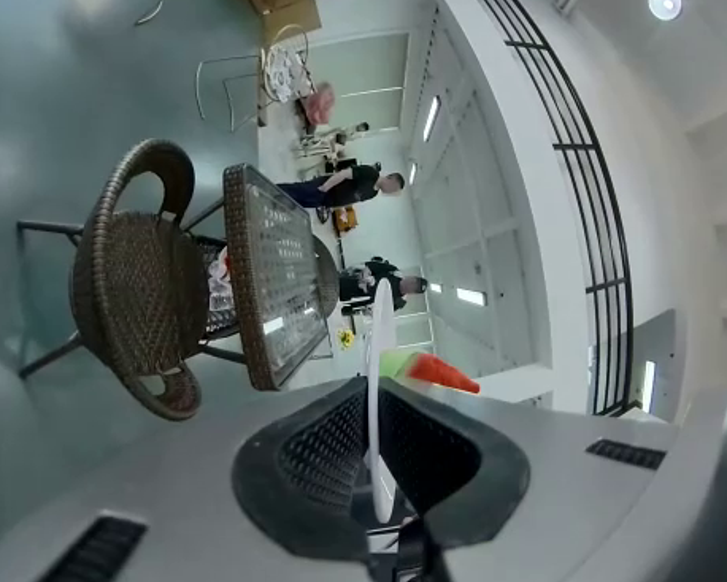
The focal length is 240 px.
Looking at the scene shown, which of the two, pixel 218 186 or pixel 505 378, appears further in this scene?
pixel 505 378

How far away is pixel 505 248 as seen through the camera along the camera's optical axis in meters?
2.733

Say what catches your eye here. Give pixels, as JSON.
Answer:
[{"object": "white plate", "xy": [380, 329]}, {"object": "watermelon slice", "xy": [430, 370]}]

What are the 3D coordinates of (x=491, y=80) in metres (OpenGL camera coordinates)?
(1.237, 1.999, -1.607)

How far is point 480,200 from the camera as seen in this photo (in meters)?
3.102

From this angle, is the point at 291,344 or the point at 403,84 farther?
the point at 403,84

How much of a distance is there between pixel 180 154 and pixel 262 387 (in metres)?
0.560

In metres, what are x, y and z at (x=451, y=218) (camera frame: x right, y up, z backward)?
(1.762, 1.436, -4.446)

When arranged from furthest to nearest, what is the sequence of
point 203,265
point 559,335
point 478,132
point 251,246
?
point 478,132, point 559,335, point 203,265, point 251,246

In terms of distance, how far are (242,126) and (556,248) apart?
113.71 inches

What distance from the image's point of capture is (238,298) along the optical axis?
546 mm

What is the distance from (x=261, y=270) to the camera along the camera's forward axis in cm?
60.1

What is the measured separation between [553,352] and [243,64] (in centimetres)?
391.3

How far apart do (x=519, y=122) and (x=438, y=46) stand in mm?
2660

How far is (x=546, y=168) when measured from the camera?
1.654 meters

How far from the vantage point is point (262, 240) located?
637mm

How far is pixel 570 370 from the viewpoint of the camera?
1781 millimetres

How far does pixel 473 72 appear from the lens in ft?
5.710
